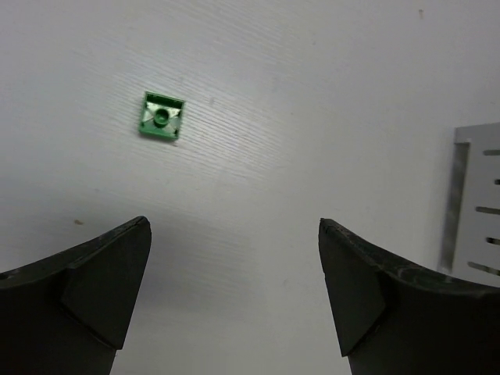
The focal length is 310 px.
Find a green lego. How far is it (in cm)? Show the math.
Location: (162, 111)
Edge pixels: (157, 136), (165, 96)
Span in the image = √((165 − 157)² + (136 − 96)²) = 41 px
Actual span ≈ 3.2 cm
Depth = focal length × actual span ÷ span in the image = 310 × 3.2 ÷ 41 = 24.2 cm
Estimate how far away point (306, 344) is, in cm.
32.6
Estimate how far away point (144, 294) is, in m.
0.27
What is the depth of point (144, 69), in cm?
25.7
